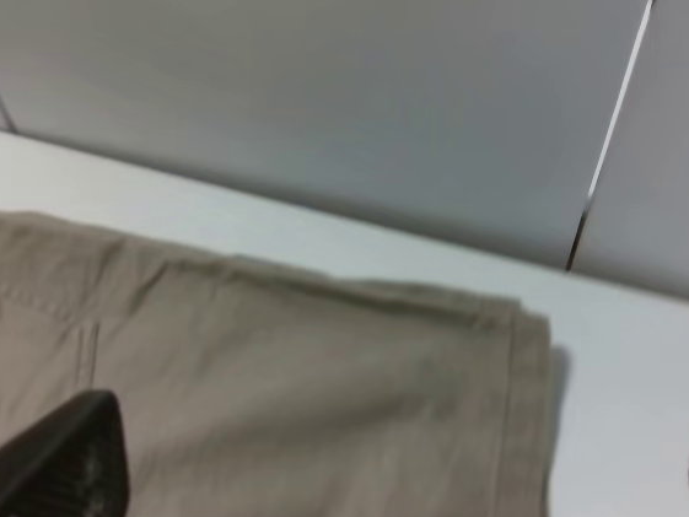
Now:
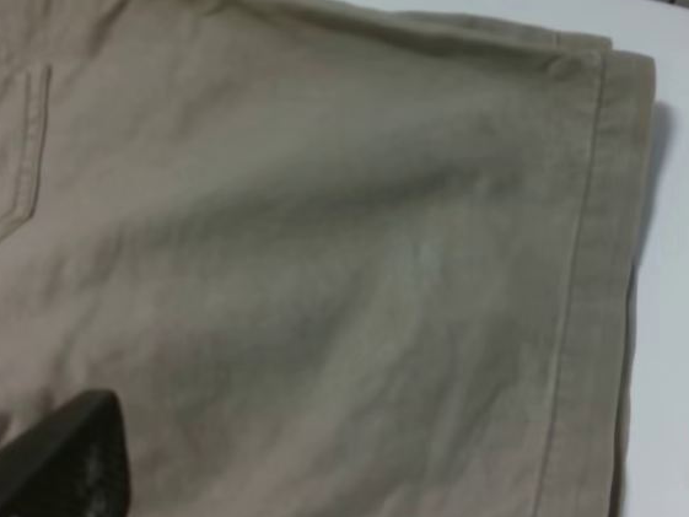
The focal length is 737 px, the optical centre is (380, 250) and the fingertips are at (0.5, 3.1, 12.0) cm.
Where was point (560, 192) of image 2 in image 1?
[486, 415]
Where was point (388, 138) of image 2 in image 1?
[357, 374]
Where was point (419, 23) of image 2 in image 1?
[379, 291]
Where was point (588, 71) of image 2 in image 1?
[502, 327]
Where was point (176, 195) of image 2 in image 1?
[196, 421]
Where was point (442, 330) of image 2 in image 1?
out of view
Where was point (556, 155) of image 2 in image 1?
[483, 387]
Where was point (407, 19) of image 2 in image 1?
[370, 287]
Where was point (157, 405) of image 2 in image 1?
out of view
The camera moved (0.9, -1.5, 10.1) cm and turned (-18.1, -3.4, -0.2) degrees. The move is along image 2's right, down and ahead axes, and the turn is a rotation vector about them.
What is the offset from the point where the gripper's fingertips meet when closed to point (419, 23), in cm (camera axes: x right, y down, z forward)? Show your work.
Same point in image 1: (379, 291)
Lens distortion: small, but there's too little parallax to triangulate reliably
Estimated depth ≈ 31.9 cm
Right of the camera = (x - centre x) · depth / focal length = (419 - 380) · 31.9 / 737 = 1.7 cm
Down from the camera = (y - centre y) · depth / focal length = (23 - 250) · 31.9 / 737 = -9.8 cm
From the fingertips = (right, down, depth) - fingertips = (1.7, -9.8, 31.9) - (0.5, 3.1, 12.0) = (1.2, -12.9, 19.9) cm
Would closing now pinch that exact spot? no
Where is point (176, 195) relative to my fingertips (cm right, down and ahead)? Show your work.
Same point in image 1: (196, 421)
Lens distortion: small
Corrected for the turn = (196, 421) rotated by (18.1, 3.4, 0.2) degrees = (245, 184)
Parallax in x = 245 - 176 = 69 px
Pixels from centre = 245 - 380 = -135 px
Depth = (focal length · move right - pixels from centre · move ahead) / parallax = (737 · 0.9 - (-135) · 10.1) / 69 = (663.3 - (-1363.5)) / 69 = 2026.8 / 69 = 29.4 cm
Right of the camera = (x - centre x) · depth / focal length = (176 - 380) · 29.4 / 737 = -8.1 cm
Down from the camera = (y - centre y) · depth / focal length = (195 - 250) · 29.4 / 737 = -2.2 cm
From the fingertips = (right, down, depth) - fingertips = (-8.1, -2.2, 29.4) - (0.5, 3.1, 12.0) = (-8.6, -5.3, 17.4) cm
Would closing now pinch that exact spot? no
